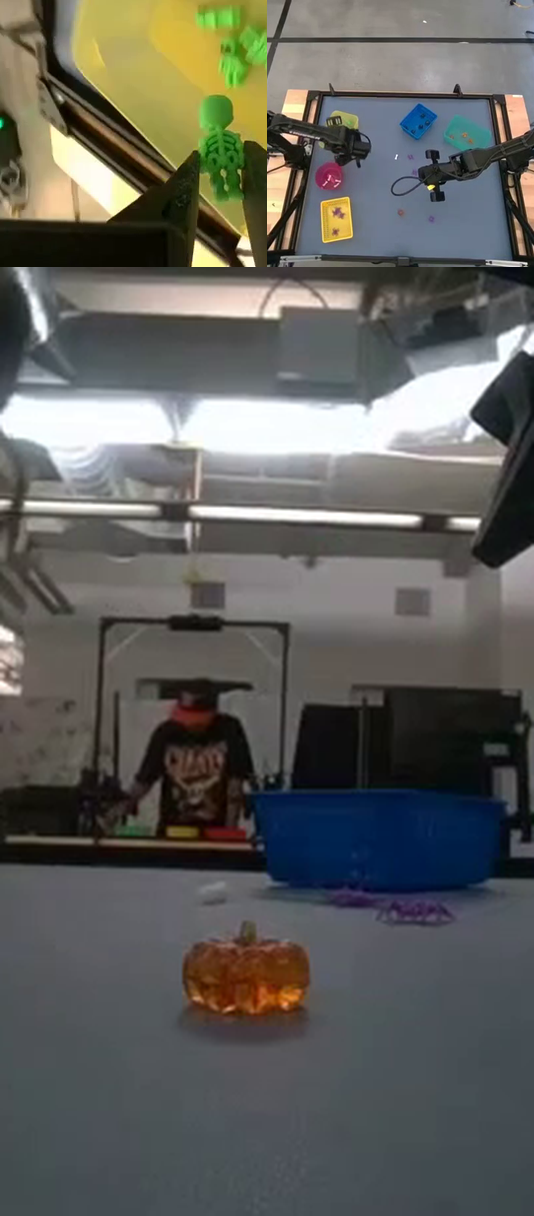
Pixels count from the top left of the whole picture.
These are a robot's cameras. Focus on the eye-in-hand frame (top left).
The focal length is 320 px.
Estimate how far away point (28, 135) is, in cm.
293.8
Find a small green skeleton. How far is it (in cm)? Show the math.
Pixel: (220, 145)
Opposite edges: (216, 94), (225, 200)
Apparent size = √((225 − 216)² + (200 − 94)²) = 106 px
Actual size ≈ 3.3 cm
Depth = focal length × actual size / apparent size = 320 × 3.3 / 106 = 10.0 cm
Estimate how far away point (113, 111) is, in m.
0.33
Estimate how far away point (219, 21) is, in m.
0.21
